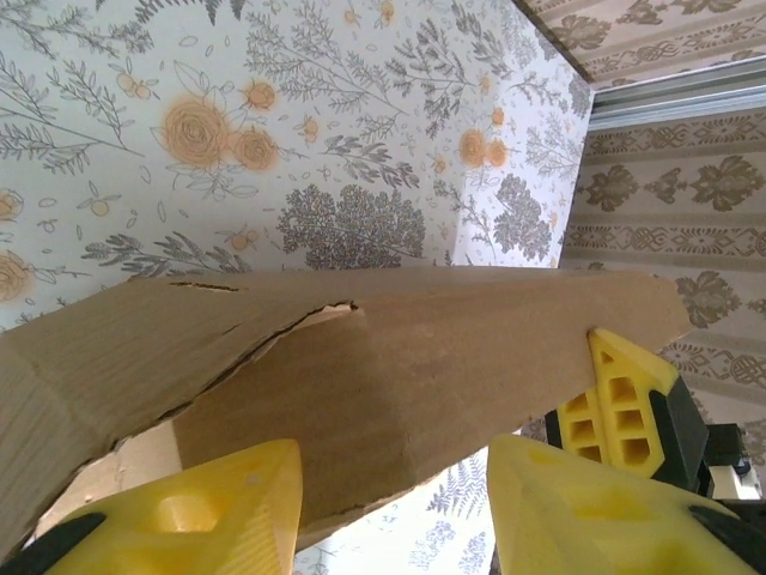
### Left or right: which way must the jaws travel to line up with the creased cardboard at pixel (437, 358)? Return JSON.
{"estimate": "right"}

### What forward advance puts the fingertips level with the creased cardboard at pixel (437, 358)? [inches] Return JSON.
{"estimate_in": 1.6}

